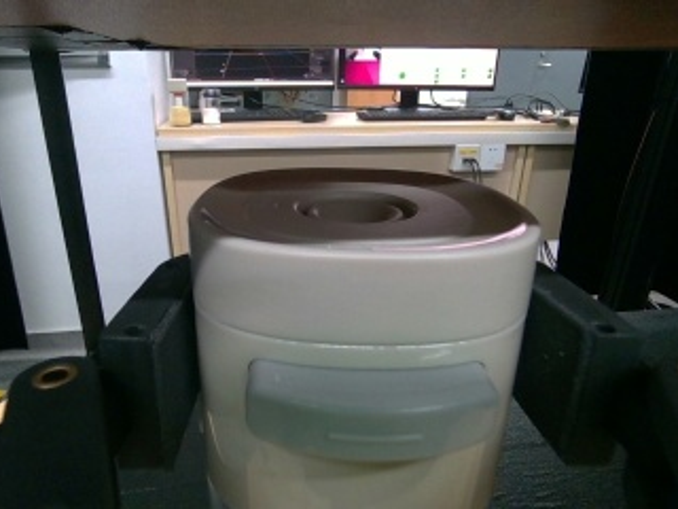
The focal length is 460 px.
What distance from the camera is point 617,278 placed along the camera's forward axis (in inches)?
58.10

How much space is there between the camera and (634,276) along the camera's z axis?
1465 millimetres

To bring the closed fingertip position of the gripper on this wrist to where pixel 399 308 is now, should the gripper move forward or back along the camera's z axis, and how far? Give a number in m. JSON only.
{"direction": "back", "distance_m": 0.048}

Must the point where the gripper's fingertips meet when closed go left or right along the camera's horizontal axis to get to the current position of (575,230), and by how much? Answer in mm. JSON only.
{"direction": "right", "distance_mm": 757}

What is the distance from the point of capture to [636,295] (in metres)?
1.50

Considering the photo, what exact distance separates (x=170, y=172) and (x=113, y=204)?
198 millimetres

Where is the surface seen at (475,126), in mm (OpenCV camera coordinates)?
(456, -432, 1595)

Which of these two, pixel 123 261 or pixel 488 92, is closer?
pixel 123 261

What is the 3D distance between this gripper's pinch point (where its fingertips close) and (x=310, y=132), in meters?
1.37

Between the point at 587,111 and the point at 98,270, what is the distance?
1.57 metres

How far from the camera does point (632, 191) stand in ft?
4.62

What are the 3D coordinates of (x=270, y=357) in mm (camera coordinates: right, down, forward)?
(-10, 15, 68)

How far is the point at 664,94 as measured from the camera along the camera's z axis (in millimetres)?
1276

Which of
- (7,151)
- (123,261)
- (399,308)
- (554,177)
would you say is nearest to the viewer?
(399,308)

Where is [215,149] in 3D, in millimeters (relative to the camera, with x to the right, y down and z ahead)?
(-374, -316, 1358)

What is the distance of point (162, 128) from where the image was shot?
4.406 feet

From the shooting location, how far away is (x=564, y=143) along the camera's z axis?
1.61 m

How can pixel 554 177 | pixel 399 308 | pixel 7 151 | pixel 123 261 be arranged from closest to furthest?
1. pixel 399 308
2. pixel 7 151
3. pixel 123 261
4. pixel 554 177

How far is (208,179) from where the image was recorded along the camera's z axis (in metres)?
1.43

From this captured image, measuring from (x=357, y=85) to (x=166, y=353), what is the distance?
5.938ft

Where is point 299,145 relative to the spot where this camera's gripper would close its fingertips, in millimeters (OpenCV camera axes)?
(-124, -347, 1316)

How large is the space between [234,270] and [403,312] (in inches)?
0.99

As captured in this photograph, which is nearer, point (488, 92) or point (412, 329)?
point (412, 329)

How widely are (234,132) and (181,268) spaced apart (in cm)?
136.4

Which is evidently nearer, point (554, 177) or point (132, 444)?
point (132, 444)

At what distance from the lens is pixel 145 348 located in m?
0.07

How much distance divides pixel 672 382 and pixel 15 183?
155.1 cm
